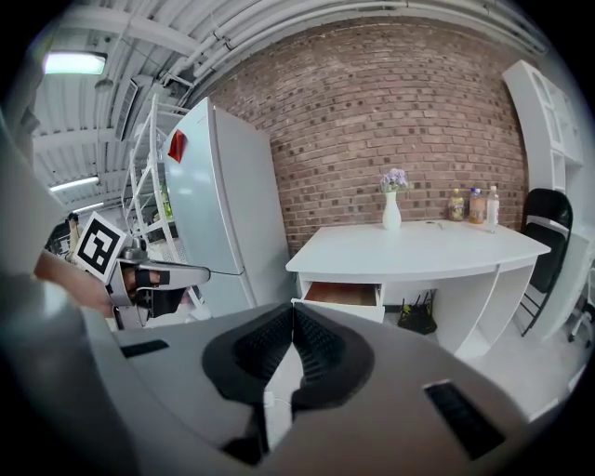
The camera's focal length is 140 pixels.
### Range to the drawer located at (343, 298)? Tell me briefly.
From where the picture was taken, the drawer located at (343, 298) is about 21.5 inches away.

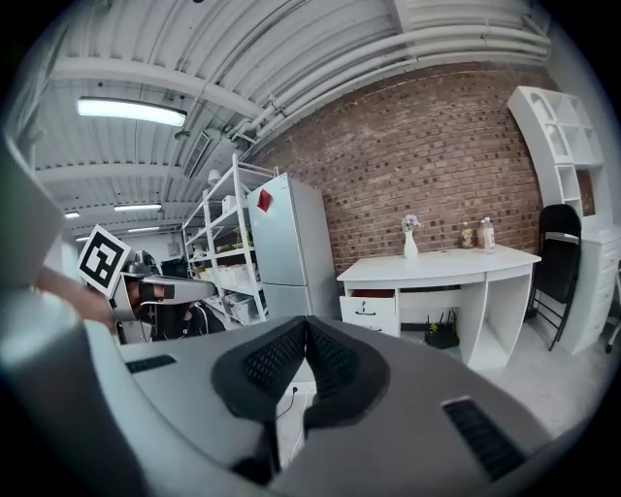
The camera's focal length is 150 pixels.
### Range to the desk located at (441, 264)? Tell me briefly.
From where the picture was taken, the desk located at (441, 264) is about 26.9 inches away.

